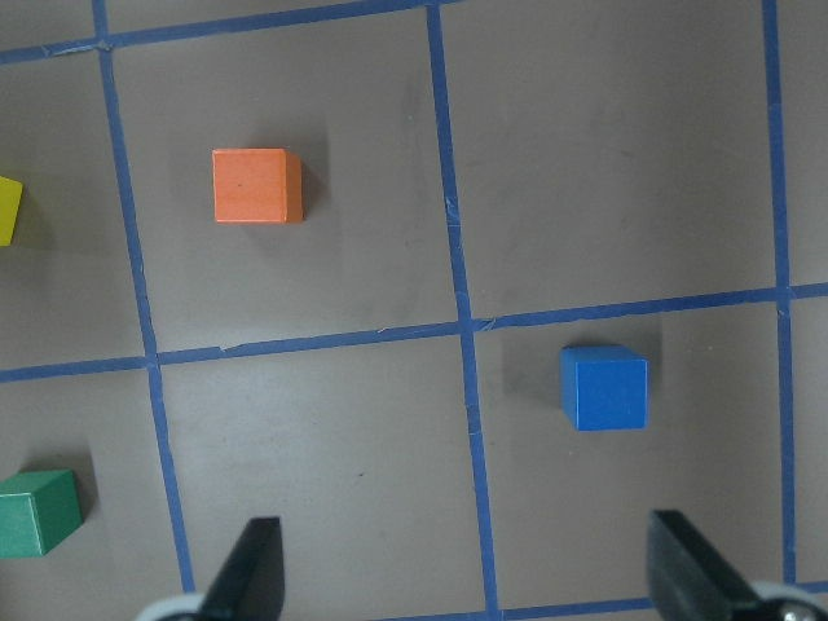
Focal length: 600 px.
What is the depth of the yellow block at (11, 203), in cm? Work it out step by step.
True size ~ 4.7 cm
Endpoints: (11, 180), (11, 241)
Size in the image = 241 - 180 = 61 px
Depth = focal length * true size / size in the image = 600 * 4.7 / 61 = 46.2 cm
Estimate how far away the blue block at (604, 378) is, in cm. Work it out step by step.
True size ~ 5.9 cm
Endpoints: (604, 347), (604, 430)
Size in the image = 430 - 347 = 83 px
Depth = focal length * true size / size in the image = 600 * 5.9 / 83 = 42.7 cm
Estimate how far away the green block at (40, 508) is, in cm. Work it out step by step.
True size ~ 6.3 cm
Endpoints: (40, 472), (40, 555)
Size in the image = 555 - 472 = 83 px
Depth = focal length * true size / size in the image = 600 * 6.3 / 83 = 45.5 cm
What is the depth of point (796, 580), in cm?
47.4
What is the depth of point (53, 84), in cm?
44.2
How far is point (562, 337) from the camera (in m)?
0.454
